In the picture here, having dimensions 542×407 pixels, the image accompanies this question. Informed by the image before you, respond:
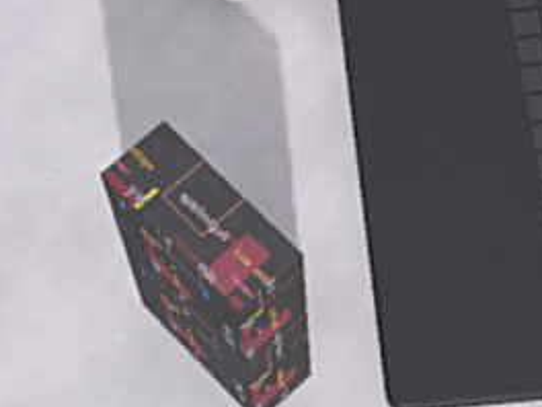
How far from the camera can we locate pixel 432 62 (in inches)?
36.48

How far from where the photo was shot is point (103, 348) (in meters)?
0.875

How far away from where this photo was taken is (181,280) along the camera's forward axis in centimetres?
74.9

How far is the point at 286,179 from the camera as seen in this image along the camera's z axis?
91.2 centimetres

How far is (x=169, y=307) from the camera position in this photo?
0.823 m

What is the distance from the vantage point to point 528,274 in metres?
0.869

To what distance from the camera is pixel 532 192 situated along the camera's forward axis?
889mm

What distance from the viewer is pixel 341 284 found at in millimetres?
884

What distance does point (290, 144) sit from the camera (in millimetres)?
922
